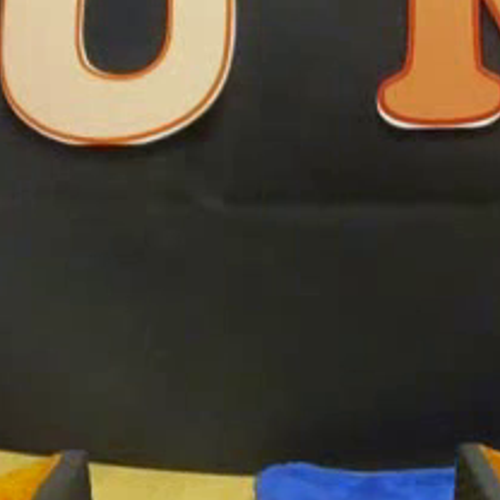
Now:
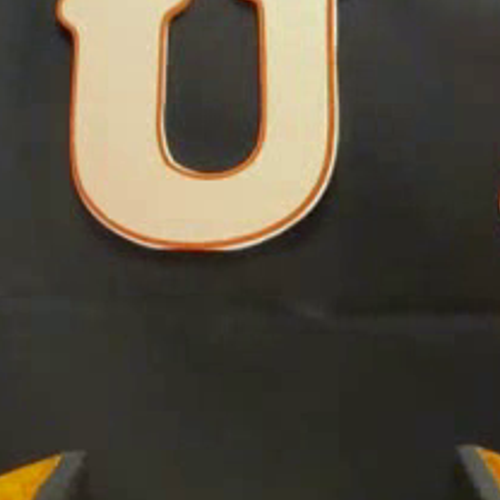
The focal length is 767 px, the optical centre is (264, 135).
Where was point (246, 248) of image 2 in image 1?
[150, 142]
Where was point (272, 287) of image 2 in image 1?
[174, 179]
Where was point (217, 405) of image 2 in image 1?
[123, 288]
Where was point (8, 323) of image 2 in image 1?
out of view
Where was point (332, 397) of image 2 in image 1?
[226, 279]
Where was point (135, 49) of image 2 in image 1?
out of view
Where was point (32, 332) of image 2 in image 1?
out of view
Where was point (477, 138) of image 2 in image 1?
[358, 45]
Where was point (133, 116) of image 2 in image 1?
[54, 26]
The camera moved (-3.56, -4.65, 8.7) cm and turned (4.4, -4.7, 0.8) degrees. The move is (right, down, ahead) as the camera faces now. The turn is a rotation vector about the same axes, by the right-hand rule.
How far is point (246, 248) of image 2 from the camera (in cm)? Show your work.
Same point in image 1: (150, 142)
Lens distortion: too large to triangulate
Estimated depth ≈ 70.4 cm
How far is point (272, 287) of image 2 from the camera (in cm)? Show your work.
Same point in image 1: (174, 179)
Lens distortion: too large to triangulate
Estimated depth ≈ 68.8 cm
